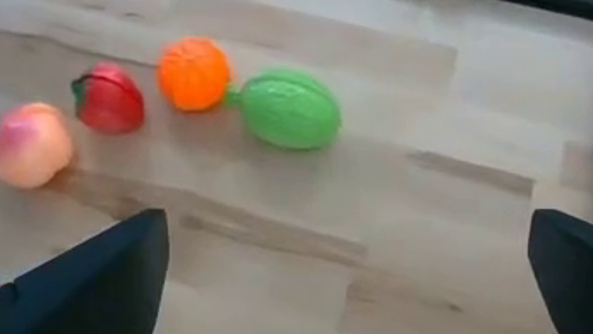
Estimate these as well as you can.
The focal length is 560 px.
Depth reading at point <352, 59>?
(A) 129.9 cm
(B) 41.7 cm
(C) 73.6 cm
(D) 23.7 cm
B
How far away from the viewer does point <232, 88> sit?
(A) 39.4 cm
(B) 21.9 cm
A
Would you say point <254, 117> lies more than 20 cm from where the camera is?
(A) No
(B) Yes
B
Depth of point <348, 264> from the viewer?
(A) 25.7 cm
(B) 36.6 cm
B
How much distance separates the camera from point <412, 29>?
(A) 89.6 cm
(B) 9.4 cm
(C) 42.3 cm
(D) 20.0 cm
C
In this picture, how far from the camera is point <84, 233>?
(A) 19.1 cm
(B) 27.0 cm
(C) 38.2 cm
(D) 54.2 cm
C
